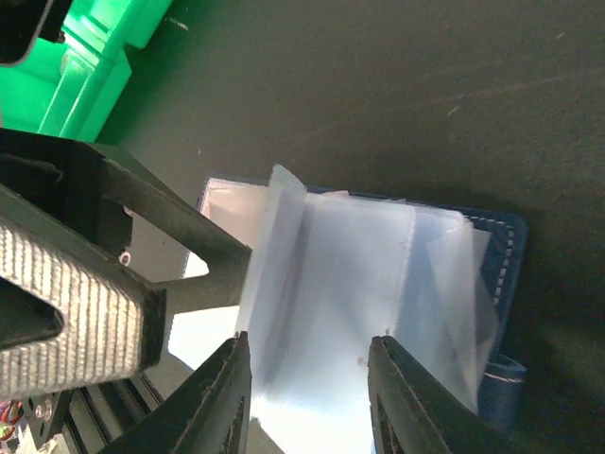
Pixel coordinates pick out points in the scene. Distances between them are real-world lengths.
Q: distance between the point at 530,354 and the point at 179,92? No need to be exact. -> 24 centimeters
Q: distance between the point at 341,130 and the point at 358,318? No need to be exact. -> 8 centimeters
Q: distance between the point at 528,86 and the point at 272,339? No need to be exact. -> 11 centimeters
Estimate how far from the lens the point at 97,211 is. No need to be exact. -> 12 centimeters
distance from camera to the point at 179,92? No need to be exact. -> 25 centimeters
